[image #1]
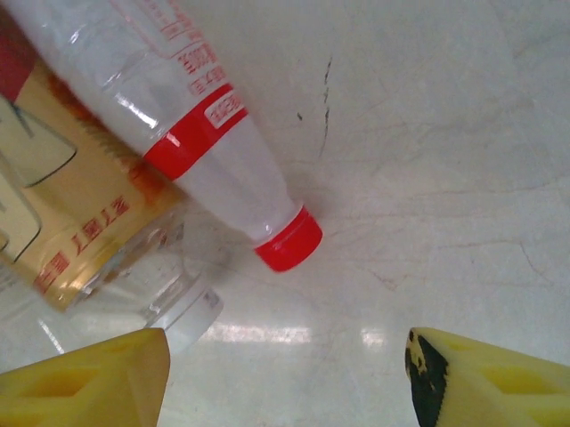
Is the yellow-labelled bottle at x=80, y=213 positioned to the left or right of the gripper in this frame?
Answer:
left
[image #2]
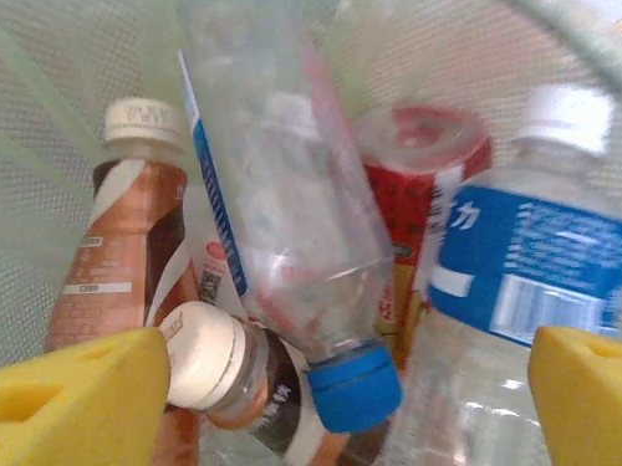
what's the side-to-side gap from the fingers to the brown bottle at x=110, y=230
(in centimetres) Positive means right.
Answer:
-9.2
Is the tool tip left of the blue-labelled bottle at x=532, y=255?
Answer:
Yes.
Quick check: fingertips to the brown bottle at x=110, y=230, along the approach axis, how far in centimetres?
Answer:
9.2
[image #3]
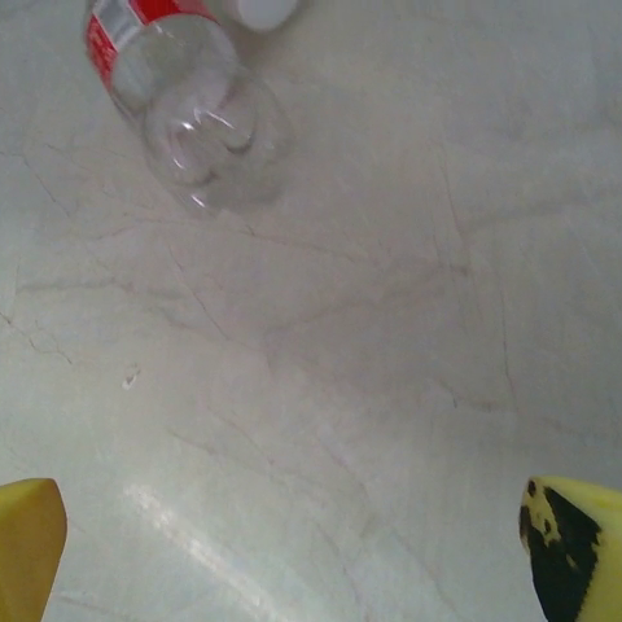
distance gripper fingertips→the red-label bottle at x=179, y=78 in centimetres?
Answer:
17.3
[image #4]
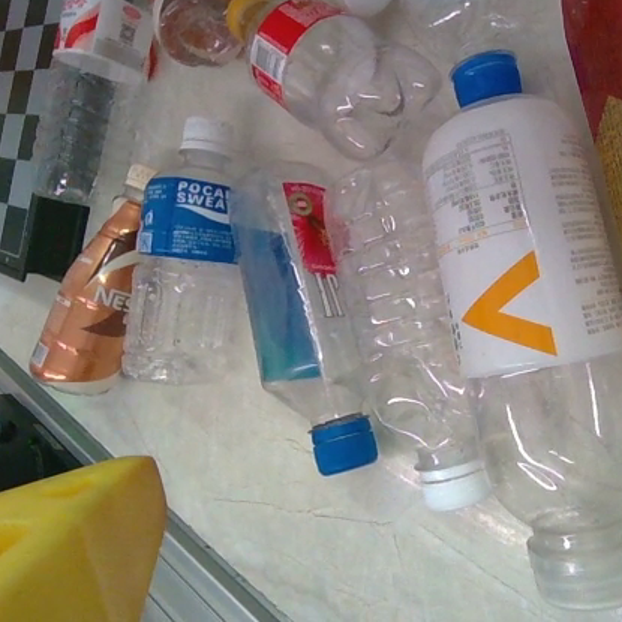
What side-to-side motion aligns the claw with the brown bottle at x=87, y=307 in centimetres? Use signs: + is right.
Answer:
-21.0
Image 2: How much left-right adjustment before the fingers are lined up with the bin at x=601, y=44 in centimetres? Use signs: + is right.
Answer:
+9.4
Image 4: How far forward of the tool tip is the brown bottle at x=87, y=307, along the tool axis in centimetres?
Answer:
27.2
